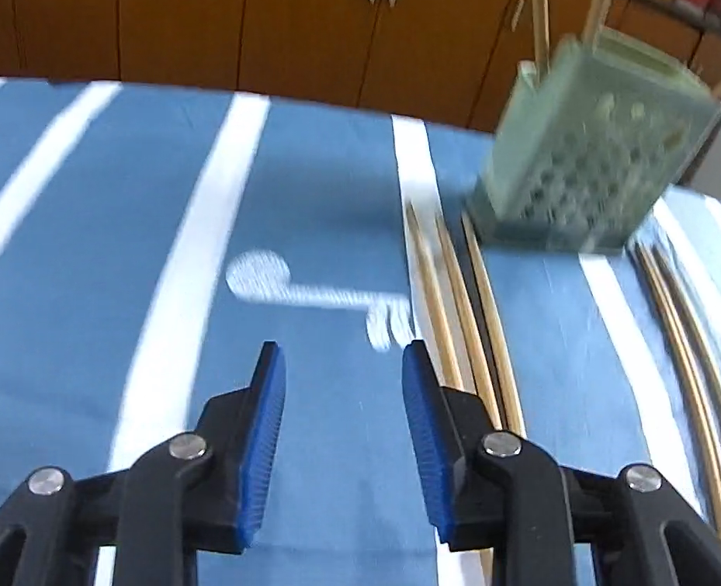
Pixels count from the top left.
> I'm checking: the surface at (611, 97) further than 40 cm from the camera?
No
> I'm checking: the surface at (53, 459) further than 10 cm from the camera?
Yes
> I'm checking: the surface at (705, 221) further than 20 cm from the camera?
Yes
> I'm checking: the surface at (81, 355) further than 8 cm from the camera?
Yes
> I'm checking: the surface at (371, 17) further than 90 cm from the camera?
Yes
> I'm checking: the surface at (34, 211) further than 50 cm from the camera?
No
